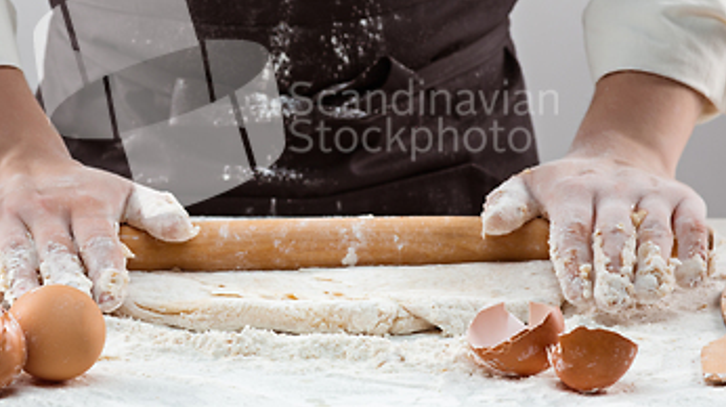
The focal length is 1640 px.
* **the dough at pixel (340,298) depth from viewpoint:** 892 millimetres.
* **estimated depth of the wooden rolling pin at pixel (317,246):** 948 millimetres.
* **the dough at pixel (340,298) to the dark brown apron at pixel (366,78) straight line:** 275 millimetres.
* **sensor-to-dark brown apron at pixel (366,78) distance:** 1138 millimetres.
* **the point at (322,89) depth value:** 1131 millimetres.
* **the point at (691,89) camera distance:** 1055 millimetres.
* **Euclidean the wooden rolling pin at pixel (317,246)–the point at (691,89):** 280 millimetres.
